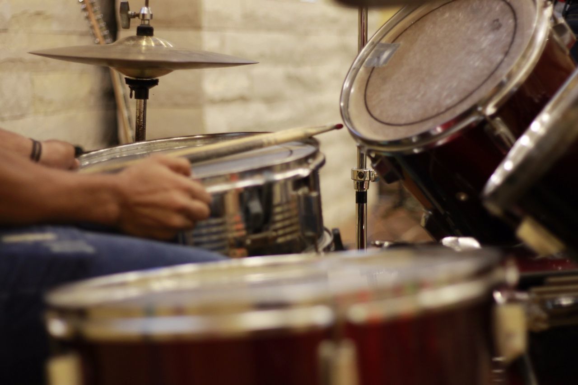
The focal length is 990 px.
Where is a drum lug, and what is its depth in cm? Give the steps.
Pixel: (509, 327)
Opposite edges: (506, 292), (512, 360)
Span in the image = √((512 - 506)² + (360 - 292)²) = 68 px
Real span ≈ 6.5 cm
Depth = focal length · real span / span in the image = 990 · 6.5 / 68 = 94.6 cm
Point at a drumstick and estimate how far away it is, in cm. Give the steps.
Pixel: (226, 147)
Opposite edges: (78, 170), (342, 127)
Span in the image = √((342 - 78)² + (170 - 127)²) = 267 px
Real span ≈ 33.8 cm
Depth = focal length · real span / span in the image = 990 · 33.8 / 267 = 125.3 cm
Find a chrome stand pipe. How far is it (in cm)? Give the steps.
Pixel: (361, 158)
Opposite edges: (360, 248), (363, 7)
Span in the image = √((363 - 360)² + (248 - 7)²) = 241 px
Real span ≈ 43.3 cm
Depth = focal length · real span / span in the image = 990 · 43.3 / 241 = 177.9 cm
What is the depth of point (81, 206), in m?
1.066
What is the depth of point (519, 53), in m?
1.313
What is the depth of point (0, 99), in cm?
183.2
